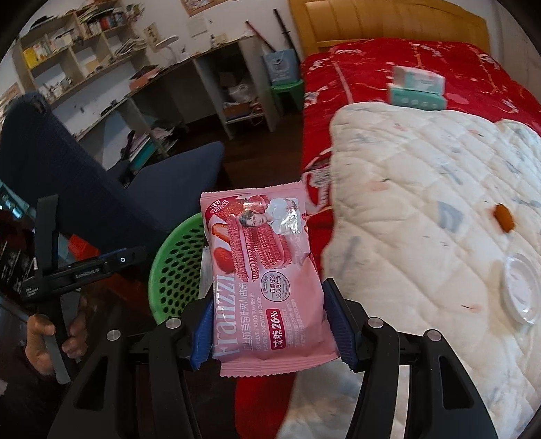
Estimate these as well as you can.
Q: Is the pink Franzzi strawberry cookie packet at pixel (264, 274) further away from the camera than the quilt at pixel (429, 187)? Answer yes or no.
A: no
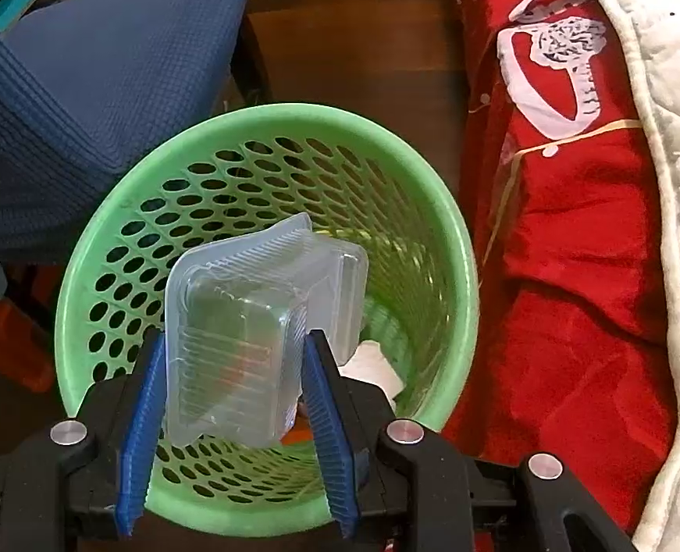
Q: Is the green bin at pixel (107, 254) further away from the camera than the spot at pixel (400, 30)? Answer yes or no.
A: no
